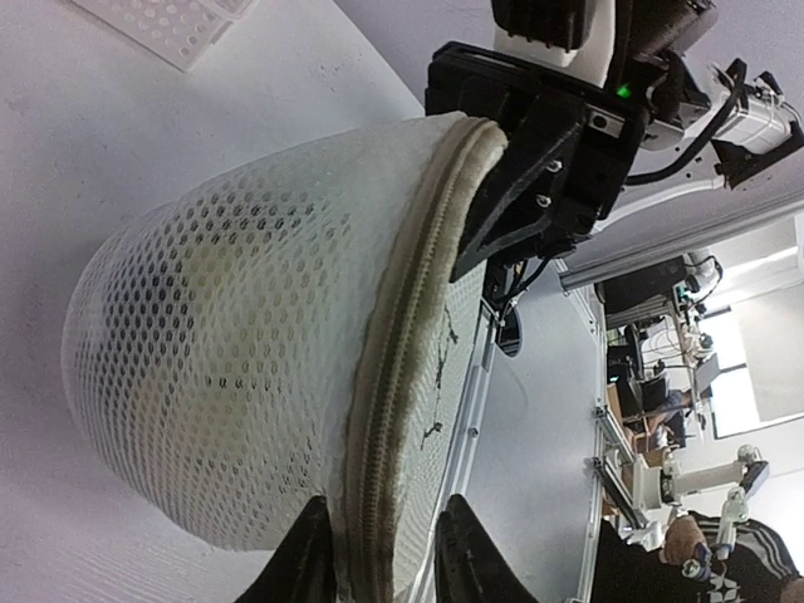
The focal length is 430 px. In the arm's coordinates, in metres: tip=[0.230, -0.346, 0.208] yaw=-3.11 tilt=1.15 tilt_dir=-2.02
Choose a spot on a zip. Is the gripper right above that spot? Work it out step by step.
Zip: pixel (392, 378)
Where the gripper would land: (152, 490)
Offset right in the picture ≈ -0.022 m (measured parallel to the ground, though from here the point appears right of the landing spot)
Offset up in the picture ≈ 0.026 m
Picture right, in the arm's axes = (cos(yaw), sin(yaw)) = (cos(-3.11), sin(-3.11)) = (-1.000, -0.032)
Picture up, in the arm's axes = (-sin(yaw), cos(yaw)) = (0.032, -1.000)
Move = offset right * picture right + offset up * picture up = -0.022 * (-1.000, -0.032) + 0.026 * (0.032, -1.000) = (0.023, -0.025) m
New position = tip + move = (0.230, -0.346) + (0.023, -0.025) = (0.253, -0.371) m
Distance to move = sqrt(0.023^2 + (-0.025)^2) = 0.034 m
Lined up (within 0.02 m)? 0.034 >= 0.02, so no
